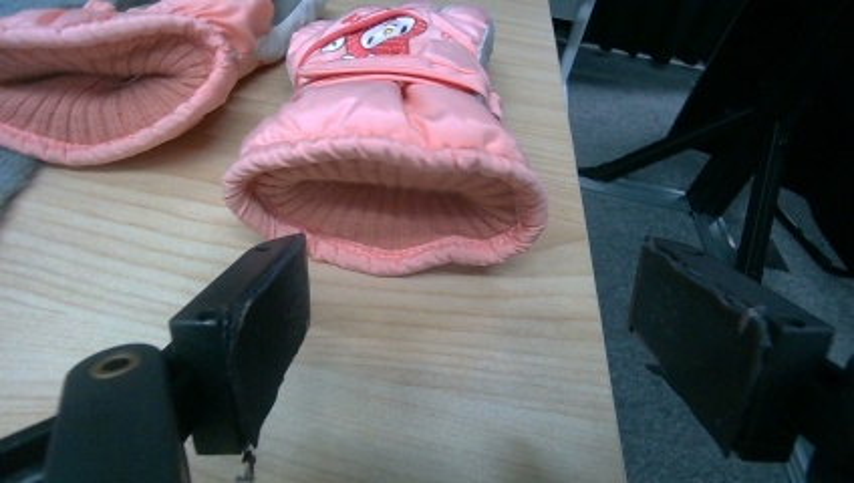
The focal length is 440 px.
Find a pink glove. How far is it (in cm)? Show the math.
Position in the image: (383, 168)
Endpoints: (240, 158), (502, 126)
Apparent span = sqrt((502 - 240)**2 + (158 - 126)**2) = 264 px
Real span ~ 7.5 cm
Depth = focal length * real span / apparent span = 440 * 7.5 / 264 = 12.5 cm
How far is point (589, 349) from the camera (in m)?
0.145
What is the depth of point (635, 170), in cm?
117.9
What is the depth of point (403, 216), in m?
0.146
